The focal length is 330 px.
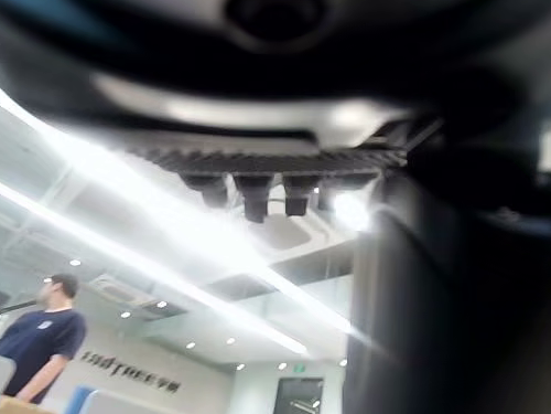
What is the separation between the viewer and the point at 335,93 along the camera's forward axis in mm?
58

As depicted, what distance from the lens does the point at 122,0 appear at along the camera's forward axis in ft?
0.17

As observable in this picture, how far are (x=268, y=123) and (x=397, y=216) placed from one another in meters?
0.03

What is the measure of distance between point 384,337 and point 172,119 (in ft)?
0.20

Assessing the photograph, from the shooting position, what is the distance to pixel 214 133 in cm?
6.8

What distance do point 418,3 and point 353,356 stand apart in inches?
2.85

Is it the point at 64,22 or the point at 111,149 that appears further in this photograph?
the point at 111,149

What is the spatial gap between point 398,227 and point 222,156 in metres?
0.04

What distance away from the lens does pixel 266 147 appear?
7.2 centimetres

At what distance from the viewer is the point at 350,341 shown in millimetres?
80

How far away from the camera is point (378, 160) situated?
0.07 metres

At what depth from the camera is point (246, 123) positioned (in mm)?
64

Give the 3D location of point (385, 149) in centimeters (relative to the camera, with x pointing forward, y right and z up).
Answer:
(7.1, 2.4, 1.2)

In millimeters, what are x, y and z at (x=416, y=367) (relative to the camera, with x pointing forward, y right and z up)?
(57, 26, -29)

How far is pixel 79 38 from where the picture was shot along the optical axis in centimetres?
5.3

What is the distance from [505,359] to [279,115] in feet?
0.18

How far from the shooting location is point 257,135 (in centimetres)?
6.7

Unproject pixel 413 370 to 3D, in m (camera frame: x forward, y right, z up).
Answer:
(0.058, 0.026, -0.030)

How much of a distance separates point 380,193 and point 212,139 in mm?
39

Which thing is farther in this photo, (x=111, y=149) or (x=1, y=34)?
(x=111, y=149)
